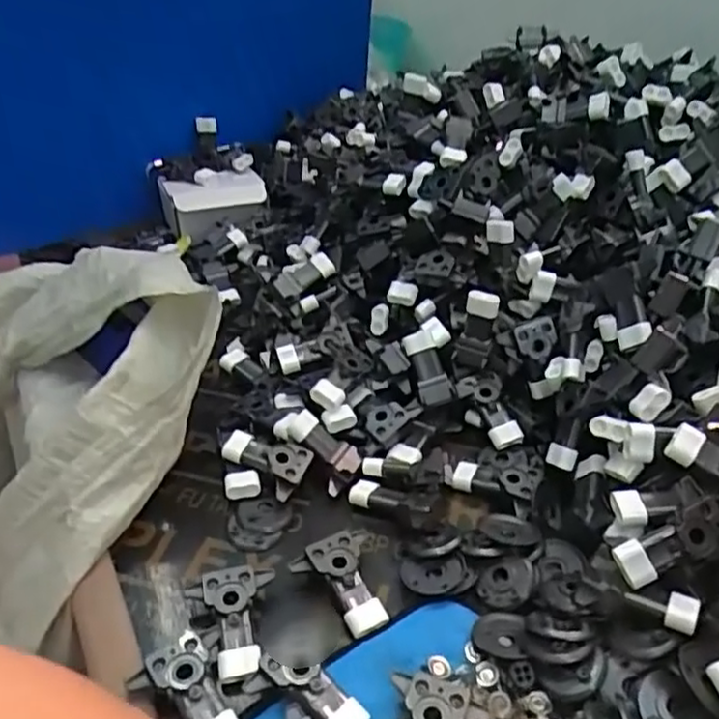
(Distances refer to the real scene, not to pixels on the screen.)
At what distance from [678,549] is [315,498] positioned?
0.256 meters

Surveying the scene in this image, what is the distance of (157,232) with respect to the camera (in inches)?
32.65

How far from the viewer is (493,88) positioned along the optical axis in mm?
726

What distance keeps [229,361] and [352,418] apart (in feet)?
0.489

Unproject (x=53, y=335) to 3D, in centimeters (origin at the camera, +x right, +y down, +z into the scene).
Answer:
(-26.9, -2.1, 59.2)

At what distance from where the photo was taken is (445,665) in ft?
1.335

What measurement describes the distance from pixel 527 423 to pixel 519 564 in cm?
13.8

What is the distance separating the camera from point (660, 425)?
45.2 centimetres

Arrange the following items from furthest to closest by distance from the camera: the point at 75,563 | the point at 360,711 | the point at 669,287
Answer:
the point at 669,287 → the point at 75,563 → the point at 360,711

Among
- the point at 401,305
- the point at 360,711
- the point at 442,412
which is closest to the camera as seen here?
the point at 360,711

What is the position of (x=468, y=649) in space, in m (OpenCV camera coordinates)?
(0.068, 0.182, 0.422)

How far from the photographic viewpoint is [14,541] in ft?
1.585

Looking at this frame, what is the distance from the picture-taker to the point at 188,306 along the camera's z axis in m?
0.531

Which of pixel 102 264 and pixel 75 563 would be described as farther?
pixel 102 264

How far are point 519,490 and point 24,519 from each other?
1.188 feet

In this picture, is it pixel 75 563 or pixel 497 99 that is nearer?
pixel 75 563

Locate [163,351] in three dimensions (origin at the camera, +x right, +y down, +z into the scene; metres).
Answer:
(-0.152, -0.006, 0.522)

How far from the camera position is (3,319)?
2.158 ft

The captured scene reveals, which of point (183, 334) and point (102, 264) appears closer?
point (183, 334)

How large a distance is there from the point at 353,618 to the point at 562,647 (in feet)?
0.424

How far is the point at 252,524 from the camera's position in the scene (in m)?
0.495

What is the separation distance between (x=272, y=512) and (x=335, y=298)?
0.235m

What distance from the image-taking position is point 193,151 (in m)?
0.893
